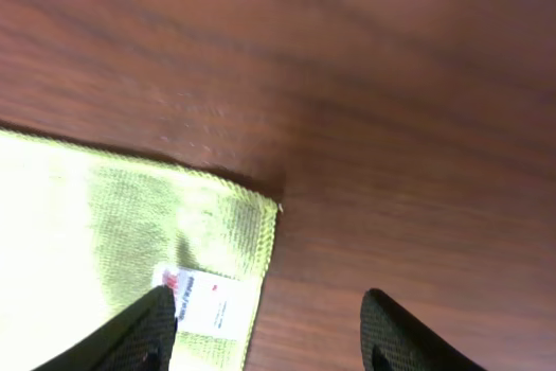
Which half of the picture would contain the part of the cloth located at (60, 216), left or right, after a flip that keeps the left and right edges where they are? left
If this image were split down the middle into two tiles, which tile would lack the part of the cloth located at (60, 216), right or left? right
